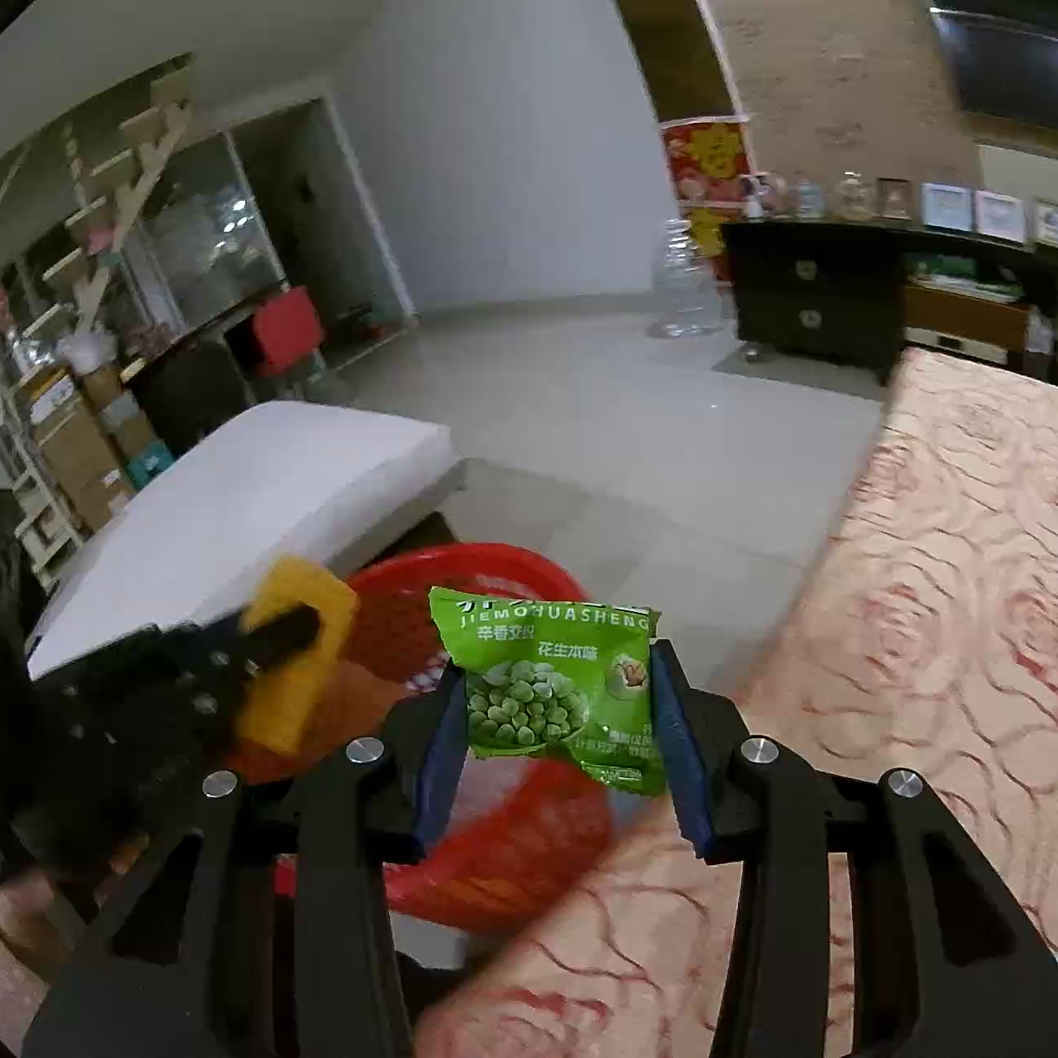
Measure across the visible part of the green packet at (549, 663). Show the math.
Actual size ≈ 3.6 cm
Opposite edges: (540, 755), (556, 602)
Size in the image = √((556 - 540)² + (755 - 602)²) = 154 px
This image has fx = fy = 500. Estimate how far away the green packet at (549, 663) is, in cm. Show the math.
Depth = focal length · actual size / size in the image = 500 · 3.6 / 154 = 11.7 cm
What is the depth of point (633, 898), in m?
0.166
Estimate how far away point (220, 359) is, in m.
1.749
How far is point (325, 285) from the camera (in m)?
3.882
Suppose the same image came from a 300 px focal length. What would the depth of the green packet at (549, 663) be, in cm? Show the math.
Depth = focal length · actual size / size in the image = 300 · 3.6 / 154 = 7.0 cm
